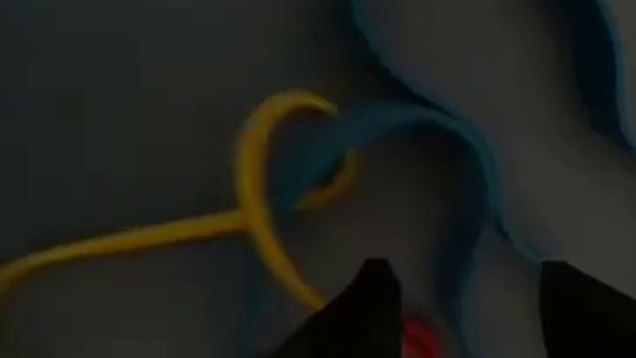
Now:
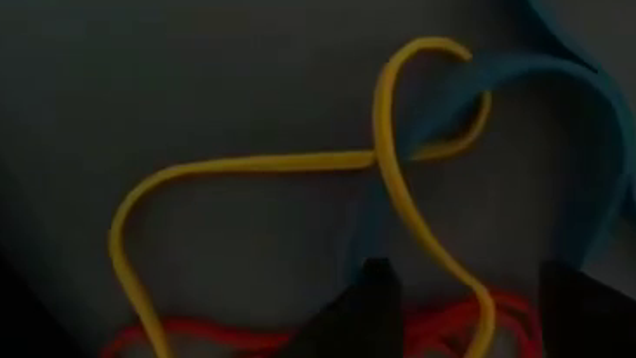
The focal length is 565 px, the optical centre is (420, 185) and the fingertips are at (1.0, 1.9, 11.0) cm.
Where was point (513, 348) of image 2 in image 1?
out of view
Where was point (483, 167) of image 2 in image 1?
[357, 209]
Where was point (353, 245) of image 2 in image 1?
[234, 305]
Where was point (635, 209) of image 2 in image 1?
[505, 233]
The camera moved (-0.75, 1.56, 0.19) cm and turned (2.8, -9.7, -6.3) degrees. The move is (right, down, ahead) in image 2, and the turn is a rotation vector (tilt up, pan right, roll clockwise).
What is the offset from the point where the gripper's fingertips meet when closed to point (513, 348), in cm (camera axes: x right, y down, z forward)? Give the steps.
In image 1: out of view, so can't triangulate
Depth by eye ≈ 13.4 cm
Right of the camera = (x - centre x) · depth / focal length = (513 - 420) · 13.4 / 565 = 2.2 cm
Down from the camera = (y - centre y) · depth / focal length = (348 - 185) · 13.4 / 565 = 3.9 cm
From the fingertips = (right, down, depth) - fingertips = (2.2, 3.9, 13.4) - (1.0, 1.9, 11.0) = (1.2, 2.0, 2.4) cm
Between the fingers? no
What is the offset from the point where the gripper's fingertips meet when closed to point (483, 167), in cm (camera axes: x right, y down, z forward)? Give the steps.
In image 1: (357, 209)
Lens distortion: small
Without the rotation = (357, 209) rotated by (-2.8, 9.7, 6.3) degrees = (449, 235)
Shift in y = 235 - 167 = 68 px
Pixels from centre = 235 - 185 = 50 px
Depth = (focal length · move down - pixels from centre · move ahead) / shift = (565 · 1.56 - 50 · 0.19) / 68 = (881.4 - 9.5) / 68 = 871.9 / 68 = 12.8 cm
Right of the camera = (x - centre x) · depth / focal length = (483 - 420) · 12.8 / 565 = 1.4 cm
Down from the camera = (y - centre y) · depth / focal length = (167 - 185) · 12.8 / 565 = -0.4 cm
From the fingertips = (right, down, depth) - fingertips = (1.4, -0.4, 12.8) - (1.0, 1.9, 11.0) = (0.4, -2.3, 1.8) cm
Between the fingers? no
